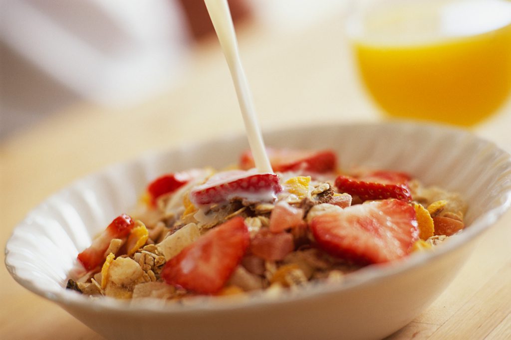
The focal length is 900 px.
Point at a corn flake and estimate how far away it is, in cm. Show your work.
Pixel: (424, 222)
Endpoints: (419, 204), (428, 238)
Span in pixels = sqrt((428 - 419)^2 + (238 - 204)^2) = 35 px
True span: about 1.1 cm
Depth = focal length * true span / span in pixels = 900 * 1.1 / 35 = 28.3 cm
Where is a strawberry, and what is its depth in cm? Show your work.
Pixel: (368, 231)
Endpoints: (314, 235), (416, 228)
Span in pixels = sqrt((416 - 314)^2 + (235 - 228)^2) = 102 px
True span: about 3.1 cm
Depth = focal length * true span / span in pixels = 900 * 3.1 / 102 = 27.4 cm
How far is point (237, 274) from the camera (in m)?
0.259
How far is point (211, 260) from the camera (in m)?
0.260
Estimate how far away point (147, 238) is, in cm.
30.1
